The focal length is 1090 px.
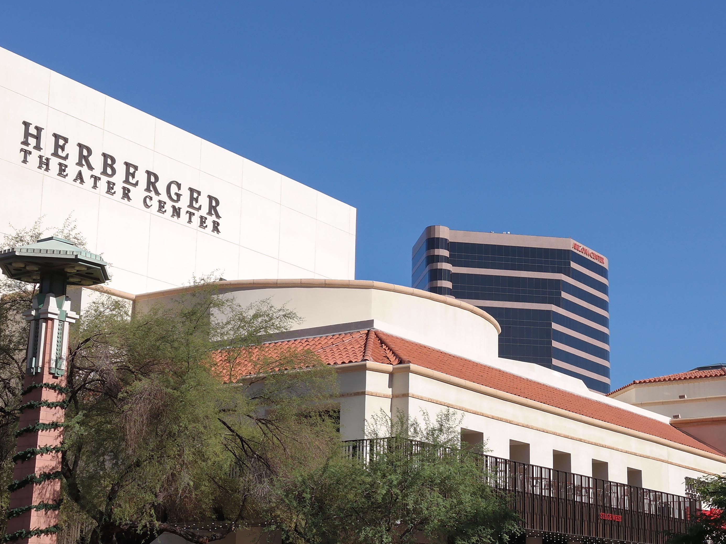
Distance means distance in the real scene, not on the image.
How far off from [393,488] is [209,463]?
472cm

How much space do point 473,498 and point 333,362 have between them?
992cm

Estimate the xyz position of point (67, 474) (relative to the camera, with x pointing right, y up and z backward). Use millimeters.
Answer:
(-6851, -4728, -25864)

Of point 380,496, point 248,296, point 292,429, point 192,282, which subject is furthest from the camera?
point 192,282

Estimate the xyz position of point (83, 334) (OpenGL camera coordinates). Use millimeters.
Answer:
(-6939, -1578, -27894)

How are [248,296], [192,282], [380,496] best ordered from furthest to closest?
[192,282], [248,296], [380,496]

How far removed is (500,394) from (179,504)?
1255cm

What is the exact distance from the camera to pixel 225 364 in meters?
28.6

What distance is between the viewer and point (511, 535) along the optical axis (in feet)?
113

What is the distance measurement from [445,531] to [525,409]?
1345 centimetres

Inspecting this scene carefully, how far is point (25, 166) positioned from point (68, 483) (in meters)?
24.2

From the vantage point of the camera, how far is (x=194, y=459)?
2544cm

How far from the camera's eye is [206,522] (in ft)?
96.8

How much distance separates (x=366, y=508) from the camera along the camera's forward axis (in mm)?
24288

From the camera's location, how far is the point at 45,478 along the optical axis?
23309 mm

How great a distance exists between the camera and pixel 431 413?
3335 centimetres

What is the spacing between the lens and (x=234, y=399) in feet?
89.4

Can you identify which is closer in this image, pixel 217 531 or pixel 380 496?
pixel 380 496

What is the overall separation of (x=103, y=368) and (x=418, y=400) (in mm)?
10364

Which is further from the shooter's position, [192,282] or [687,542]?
[192,282]

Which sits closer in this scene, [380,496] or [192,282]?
[380,496]

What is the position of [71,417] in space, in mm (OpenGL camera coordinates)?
(-6855, -3466, -26328)

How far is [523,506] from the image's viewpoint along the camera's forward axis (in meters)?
34.5
